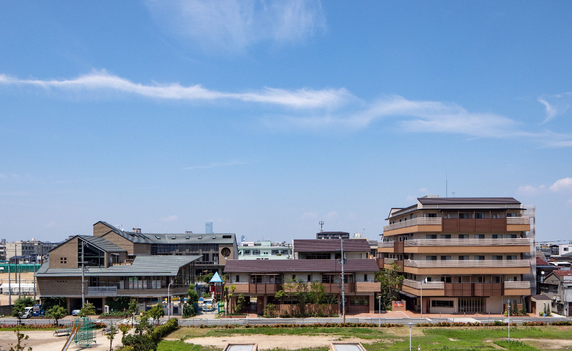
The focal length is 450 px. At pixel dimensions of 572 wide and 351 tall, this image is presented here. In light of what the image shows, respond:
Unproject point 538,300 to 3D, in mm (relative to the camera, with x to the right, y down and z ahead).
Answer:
(35727, 17713, 64375)

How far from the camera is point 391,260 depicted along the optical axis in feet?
258

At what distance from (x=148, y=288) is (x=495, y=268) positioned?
5050 cm

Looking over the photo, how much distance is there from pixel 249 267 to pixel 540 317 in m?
40.4

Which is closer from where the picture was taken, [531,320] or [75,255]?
[531,320]

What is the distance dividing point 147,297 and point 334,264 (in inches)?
1121

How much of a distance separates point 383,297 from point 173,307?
3179 centimetres

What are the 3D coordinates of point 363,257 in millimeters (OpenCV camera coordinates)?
(12348, 13212, 72812)

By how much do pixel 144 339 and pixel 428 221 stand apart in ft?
140

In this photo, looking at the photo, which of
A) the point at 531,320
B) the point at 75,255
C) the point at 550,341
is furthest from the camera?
the point at 75,255

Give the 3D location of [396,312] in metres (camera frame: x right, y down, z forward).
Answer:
(16.40, 20.31, 67.25)

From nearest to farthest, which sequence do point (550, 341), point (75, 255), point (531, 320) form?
point (550, 341), point (531, 320), point (75, 255)

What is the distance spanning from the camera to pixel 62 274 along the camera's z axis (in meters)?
68.4

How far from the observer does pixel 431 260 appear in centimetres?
6581

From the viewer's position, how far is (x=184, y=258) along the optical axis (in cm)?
7775

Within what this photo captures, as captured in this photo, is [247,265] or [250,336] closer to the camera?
[250,336]

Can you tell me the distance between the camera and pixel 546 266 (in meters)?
71.3

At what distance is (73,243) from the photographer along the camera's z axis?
7188 centimetres

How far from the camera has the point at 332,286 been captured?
64.2 meters

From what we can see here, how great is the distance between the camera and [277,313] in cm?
6372

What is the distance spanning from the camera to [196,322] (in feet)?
194

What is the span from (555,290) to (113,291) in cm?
6508

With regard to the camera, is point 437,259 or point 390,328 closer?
point 390,328
